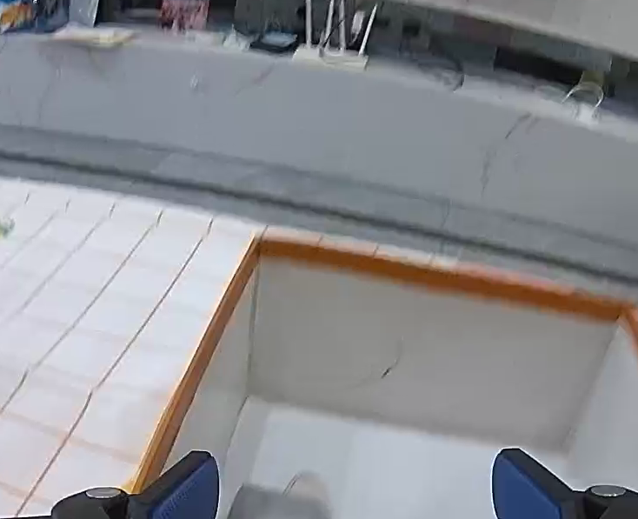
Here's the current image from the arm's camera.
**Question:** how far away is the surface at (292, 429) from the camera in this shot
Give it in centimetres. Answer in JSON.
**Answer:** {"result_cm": 35.3}

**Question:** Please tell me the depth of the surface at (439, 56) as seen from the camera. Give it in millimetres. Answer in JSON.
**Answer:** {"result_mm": 1734}

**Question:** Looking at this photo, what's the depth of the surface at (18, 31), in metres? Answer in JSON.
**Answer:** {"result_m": 1.683}

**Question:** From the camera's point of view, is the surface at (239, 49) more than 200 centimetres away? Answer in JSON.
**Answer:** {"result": false}

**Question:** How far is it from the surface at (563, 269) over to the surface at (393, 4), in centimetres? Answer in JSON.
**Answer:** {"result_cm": 84.7}

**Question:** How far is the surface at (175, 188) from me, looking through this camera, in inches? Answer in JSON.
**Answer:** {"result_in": 60.3}

